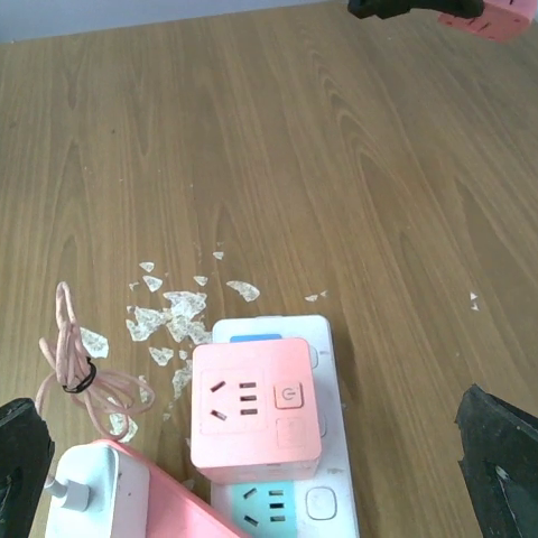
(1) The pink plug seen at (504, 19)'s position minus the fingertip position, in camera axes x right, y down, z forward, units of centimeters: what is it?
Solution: (20.0, -23.2, 24.8)
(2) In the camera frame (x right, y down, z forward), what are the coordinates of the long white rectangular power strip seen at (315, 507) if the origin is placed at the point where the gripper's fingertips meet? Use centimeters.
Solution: (3.4, 9.3, 13.7)
